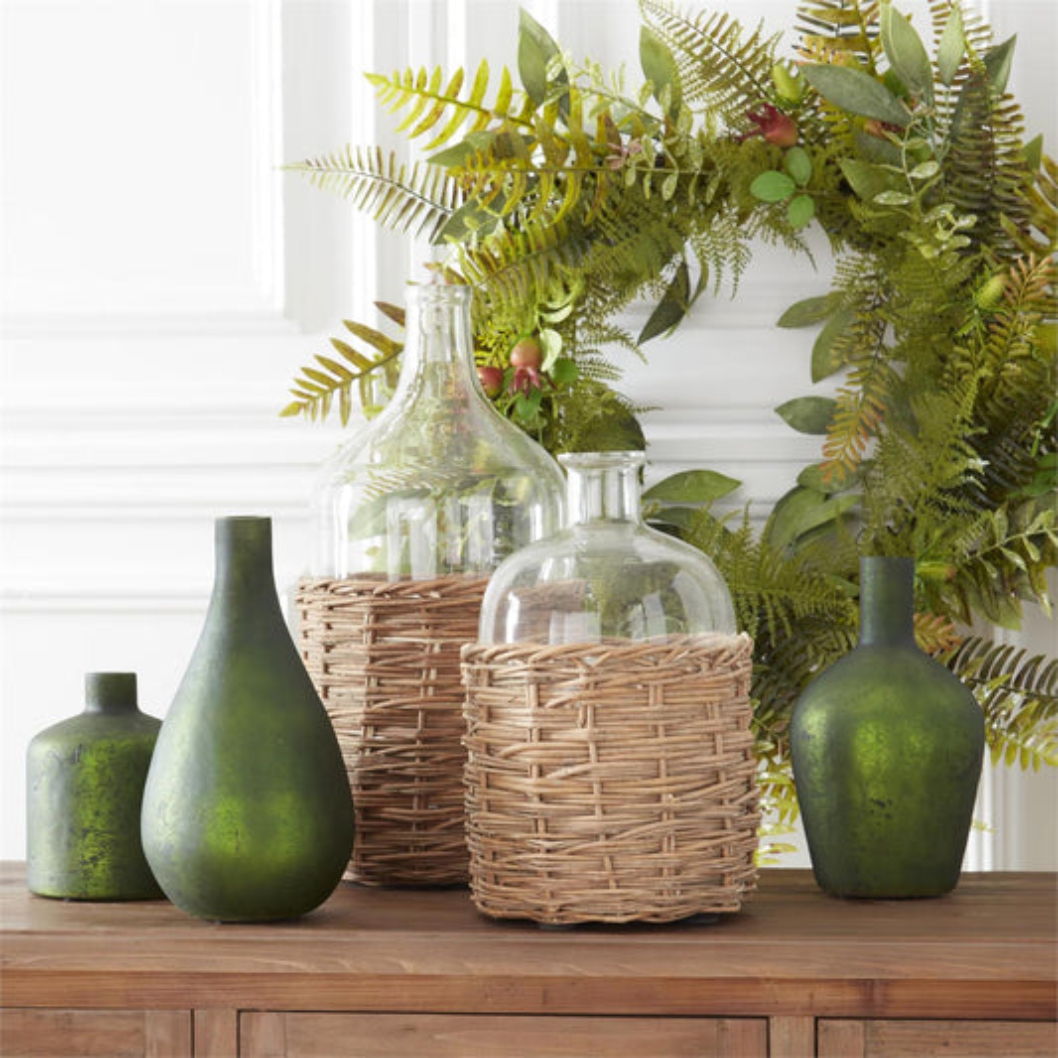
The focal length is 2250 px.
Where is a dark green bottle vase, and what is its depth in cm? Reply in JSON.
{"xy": [247, 761], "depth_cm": 161.3}
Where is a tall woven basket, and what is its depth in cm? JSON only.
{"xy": [397, 715], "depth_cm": 176.0}
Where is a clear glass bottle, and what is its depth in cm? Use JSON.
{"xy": [433, 465], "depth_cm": 177.1}
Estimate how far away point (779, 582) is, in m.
1.97
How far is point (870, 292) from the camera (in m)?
2.04
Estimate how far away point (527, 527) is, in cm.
177.9
